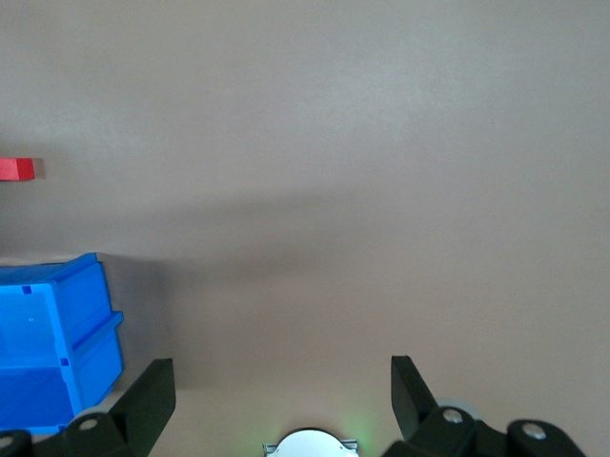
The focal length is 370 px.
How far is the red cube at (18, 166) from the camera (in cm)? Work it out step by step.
Physical span ≈ 3.8 cm
Endpoints: (18, 157), (18, 181)
Apparent span = 181 − 157 = 24 px
Distance = focal length × physical span / apparent span = 370 × 3.8 / 24 = 58.6 cm
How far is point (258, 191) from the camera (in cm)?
61.2
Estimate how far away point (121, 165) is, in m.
0.612
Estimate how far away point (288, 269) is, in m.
0.643
